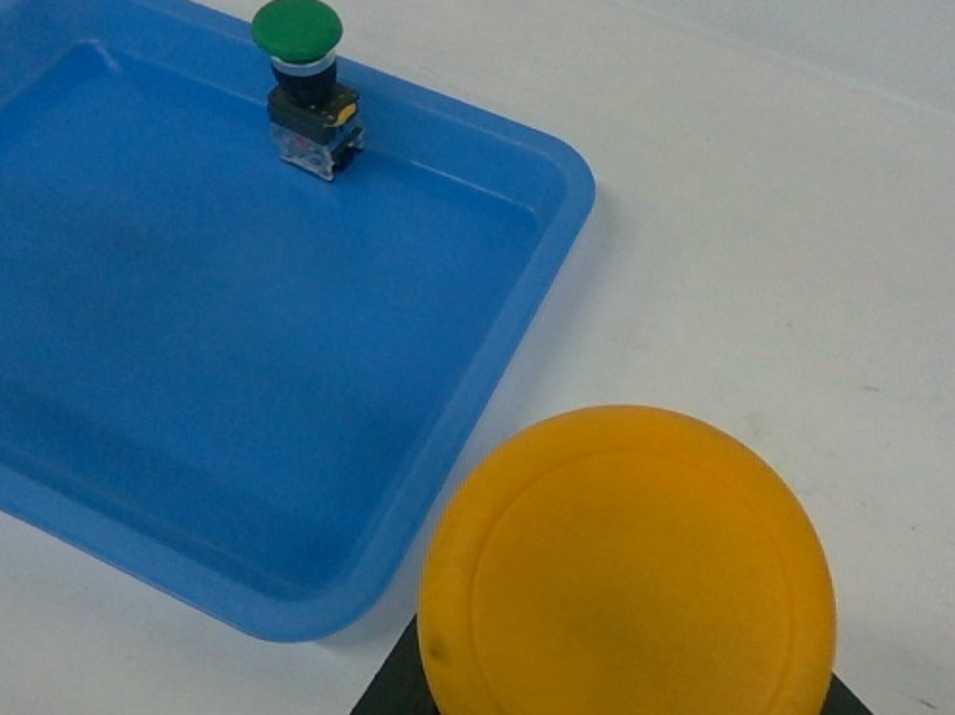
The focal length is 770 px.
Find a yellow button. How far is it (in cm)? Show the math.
Position in the image: (627, 594)
Opposite edges: (419, 620), (832, 620)
Apparent size = 832 − 419 = 413 px
True size ≈ 3.8 cm
Distance from the camera = focal length × true size / apparent size = 770 × 3.8 / 413 = 7.1 cm
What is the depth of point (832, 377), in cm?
36.0
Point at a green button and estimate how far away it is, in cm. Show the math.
Position in the image: (298, 31)
Opposite edges: (252, 29), (341, 29)
Apparent size = 341 − 252 = 89 px
True size ≈ 3.7 cm
Distance from the camera = focal length × true size / apparent size = 770 × 3.7 / 89 = 32.0 cm
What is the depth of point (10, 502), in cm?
26.9
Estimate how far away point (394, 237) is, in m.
0.373
